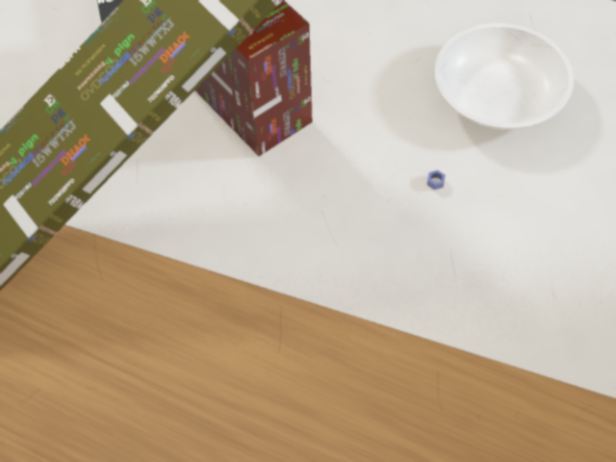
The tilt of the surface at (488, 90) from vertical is 90°.
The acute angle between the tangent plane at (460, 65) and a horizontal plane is 36°.
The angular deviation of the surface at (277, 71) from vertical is 0°.
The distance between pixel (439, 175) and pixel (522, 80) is 8.8cm.
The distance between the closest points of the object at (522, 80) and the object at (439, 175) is 3.5cm.
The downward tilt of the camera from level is 58°.
